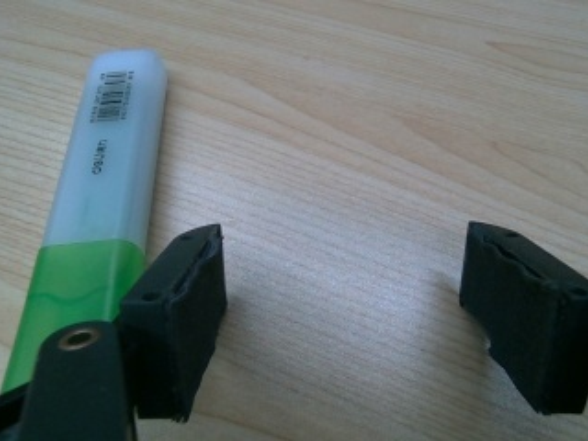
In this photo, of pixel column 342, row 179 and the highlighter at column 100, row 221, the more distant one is pixel column 342, row 179.
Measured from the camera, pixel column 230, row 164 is 5.2 inches away.
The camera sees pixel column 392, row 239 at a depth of 4.6 inches.
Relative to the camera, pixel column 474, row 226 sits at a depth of 3.4 inches.
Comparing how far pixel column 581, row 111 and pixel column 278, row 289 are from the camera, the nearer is pixel column 278, row 289.
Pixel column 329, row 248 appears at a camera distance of 4.6 inches.
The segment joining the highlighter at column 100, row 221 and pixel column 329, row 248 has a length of 2.5 inches.
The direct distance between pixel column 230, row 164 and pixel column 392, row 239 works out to 2.3 inches.
